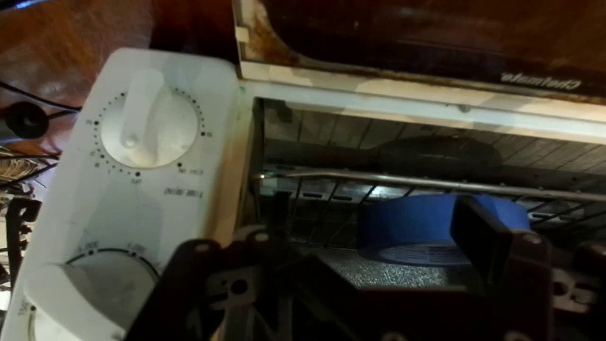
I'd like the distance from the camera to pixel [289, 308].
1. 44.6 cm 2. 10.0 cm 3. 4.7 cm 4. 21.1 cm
2

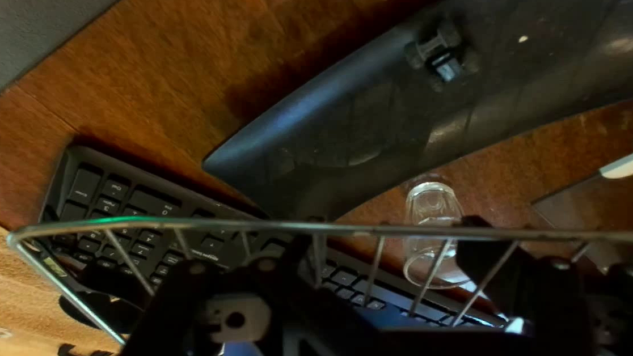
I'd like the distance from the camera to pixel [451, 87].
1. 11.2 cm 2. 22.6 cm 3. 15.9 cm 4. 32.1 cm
2

